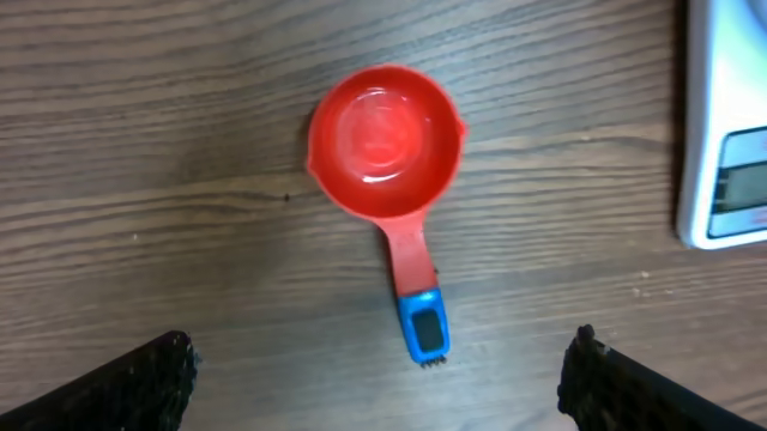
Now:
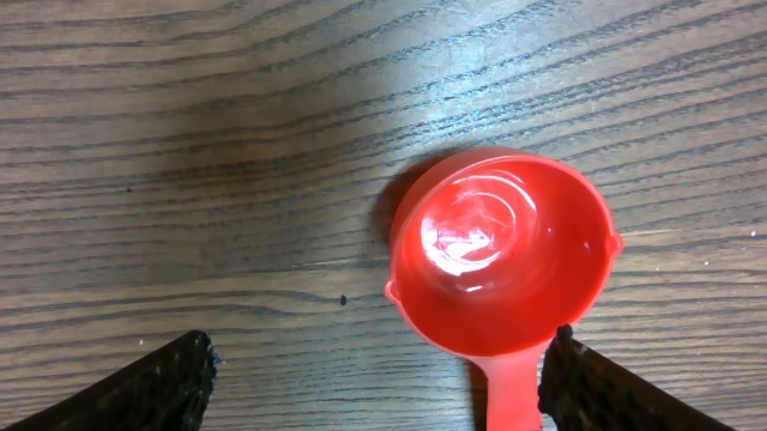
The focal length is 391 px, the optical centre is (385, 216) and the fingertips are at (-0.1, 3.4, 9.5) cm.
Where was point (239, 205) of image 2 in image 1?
[205, 126]
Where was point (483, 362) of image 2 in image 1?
[384, 224]
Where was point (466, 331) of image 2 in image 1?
[373, 203]
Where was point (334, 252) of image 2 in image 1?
[278, 159]
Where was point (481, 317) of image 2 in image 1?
[383, 196]
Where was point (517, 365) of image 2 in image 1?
[408, 225]
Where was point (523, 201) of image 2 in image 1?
[408, 108]
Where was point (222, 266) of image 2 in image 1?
[194, 173]
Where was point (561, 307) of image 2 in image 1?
[434, 179]
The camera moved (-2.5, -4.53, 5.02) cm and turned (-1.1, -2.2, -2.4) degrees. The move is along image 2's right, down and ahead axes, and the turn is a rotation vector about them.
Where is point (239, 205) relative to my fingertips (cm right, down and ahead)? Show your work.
Same point in image 1: (205, 126)
Lens distortion: small
Corrected for the turn = (205, 126) rotated by (1.1, 2.2, 2.4) degrees = (226, 113)
Parallax in y = 113 − 205 = -92 px
Pixels from centre = 113 − 216 = -103 px
Depth = (focal length × move down − pixels from centre × move ahead) ÷ parallax = (391 × (-4.53) − (-103) × 5.02) ÷ (-92) = (-1771.23 − (-517.06)) ÷ (-92) = -1254.17 ÷ (-92) = 13.6 cm
Right of the camera = (x − centre x) × depth ÷ focal length = (239 − 385) × 13.6 ÷ 391 = -5.1 cm
Down from the camera = (y − centre y) × depth ÷ focal length = (205 − 216) × 13.6 ÷ 391 = -0.4 cm
From the fingertips = (right, down, depth) − fingertips = (-5.1, -0.4, 13.6) − (-0.1, 3.4, 9.5) = (-5.0, -3.8, 4.1) cm
Between the fingers? no
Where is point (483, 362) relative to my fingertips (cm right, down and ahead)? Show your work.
Same point in image 1: (384, 224)
Lens distortion: small
Corrected for the turn = (384, 224) rotated by (1.1, 2.2, 2.4) degrees = (399, 217)
Parallax in y = 217 − 362 = -145 px
Pixels from centre = 217 − 216 = 1 px
Depth = (focal length × move down − pixels from centre × move ahead) ÷ parallax = (391 × (-4.53) − 1 × 5.02) ÷ (-145) = (-1771.23 − 5.02) ÷ (-145) = -1776.25 ÷ (-145) = 12.2 cm
Right of the camera = (x − centre x) × depth ÷ focal length = (483 − 385) × 12.2 ÷ 391 = 3.1 cm
Down from the camera = (y − centre y) × depth ÷ focal length = (362 − 216) × 12.2 ÷ 391 = 4.6 cm
From the fingertips = (right, down, depth) − fingertips = (3.1, 4.6, 12.2) − (-0.1, 3.4, 9.5) = (3.2, 1.2, 2.7) cm
Between the fingers? no
